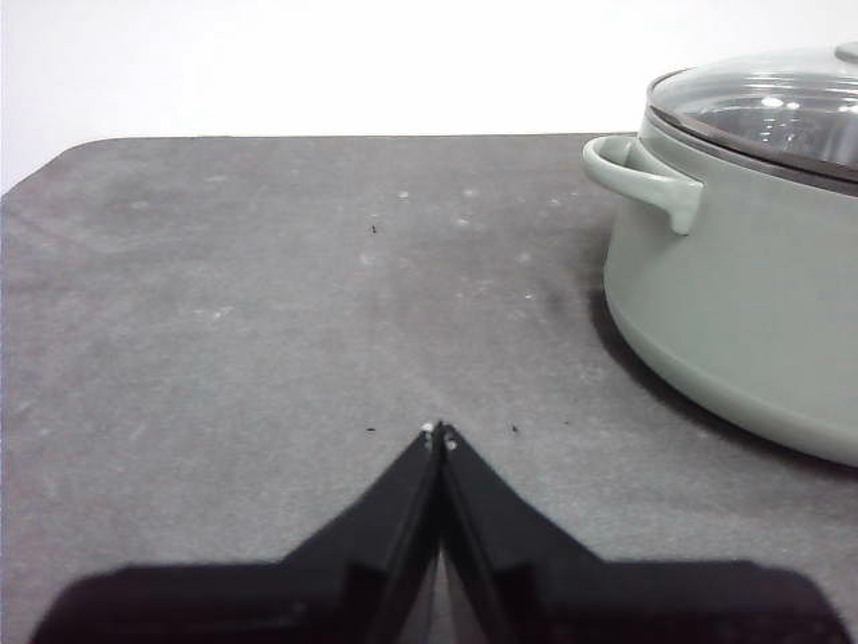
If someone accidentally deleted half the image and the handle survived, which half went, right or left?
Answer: left
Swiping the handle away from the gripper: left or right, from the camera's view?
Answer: right
